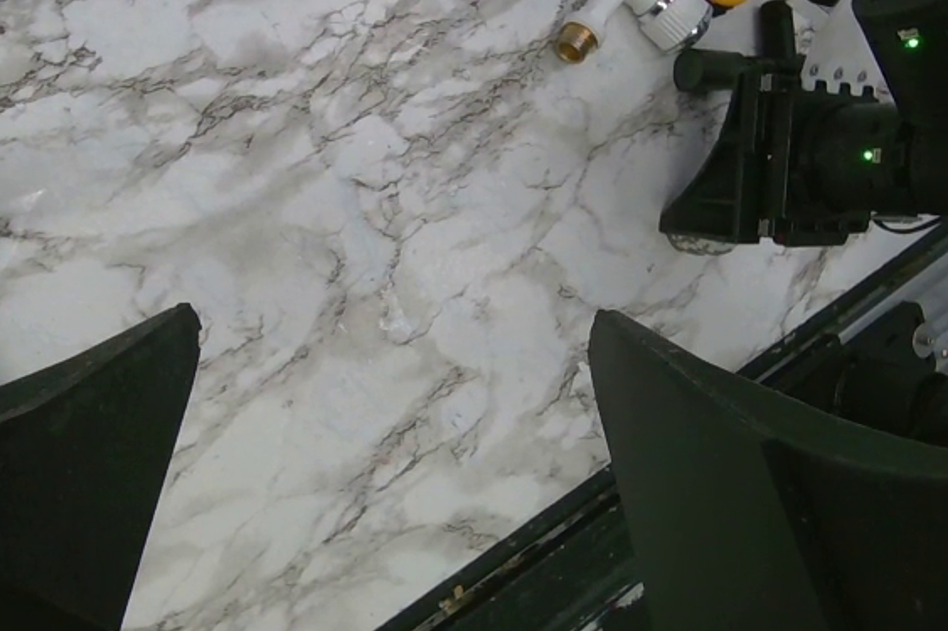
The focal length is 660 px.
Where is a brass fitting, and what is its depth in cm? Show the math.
Location: (578, 41)
Endpoints: (559, 57), (588, 29)
Size in pixels = sqrt((588 - 559)^2 + (57 - 29)^2) = 40 px
Physical size: about 2.3 cm
Distance = focal length * physical size / size in pixels = 660 * 2.3 / 40 = 37.9 cm
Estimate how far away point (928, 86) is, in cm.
26.3
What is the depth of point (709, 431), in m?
0.090
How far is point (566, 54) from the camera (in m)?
0.404
